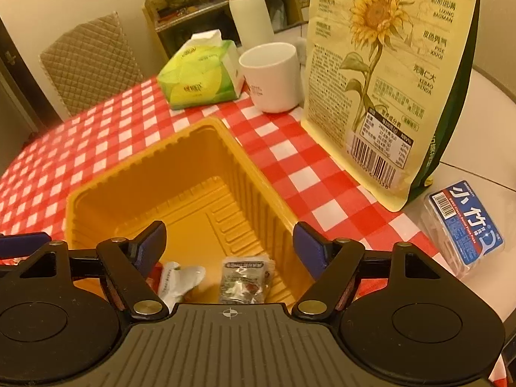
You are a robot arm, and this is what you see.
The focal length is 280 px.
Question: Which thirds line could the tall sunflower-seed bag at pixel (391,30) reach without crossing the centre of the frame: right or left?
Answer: right

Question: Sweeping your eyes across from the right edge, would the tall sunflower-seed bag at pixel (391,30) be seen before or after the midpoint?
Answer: before

